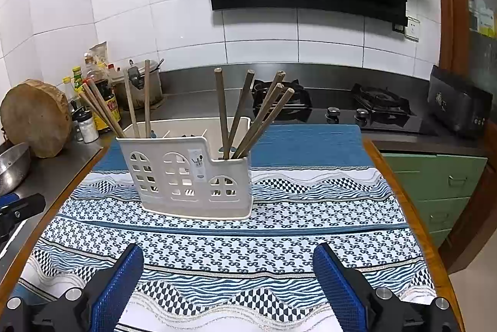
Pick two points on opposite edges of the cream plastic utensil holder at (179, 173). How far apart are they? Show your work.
True span ≈ 15.7 cm
Edges: (181, 119), (187, 218)
Apparent span = √((187 − 181)² + (218 − 119)²) = 99 px
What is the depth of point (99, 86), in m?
0.70
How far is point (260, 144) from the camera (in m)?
0.53
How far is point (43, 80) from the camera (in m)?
0.64
